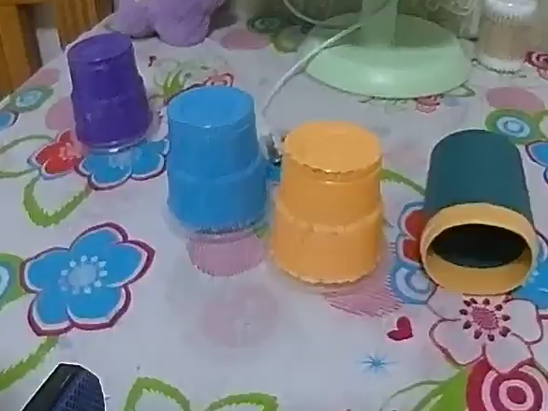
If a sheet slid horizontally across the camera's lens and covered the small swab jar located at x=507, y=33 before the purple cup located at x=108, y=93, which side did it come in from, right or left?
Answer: Right
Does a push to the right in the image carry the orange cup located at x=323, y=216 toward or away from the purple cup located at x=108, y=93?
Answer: Away from
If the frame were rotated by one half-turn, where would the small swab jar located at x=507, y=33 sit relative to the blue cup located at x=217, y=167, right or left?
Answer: Left
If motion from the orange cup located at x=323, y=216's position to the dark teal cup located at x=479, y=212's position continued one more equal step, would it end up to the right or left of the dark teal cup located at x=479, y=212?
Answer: Right
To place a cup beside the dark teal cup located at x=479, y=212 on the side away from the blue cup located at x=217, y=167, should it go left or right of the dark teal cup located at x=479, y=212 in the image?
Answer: Right
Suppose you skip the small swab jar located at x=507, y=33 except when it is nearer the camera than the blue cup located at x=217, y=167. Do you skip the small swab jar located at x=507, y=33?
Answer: Yes
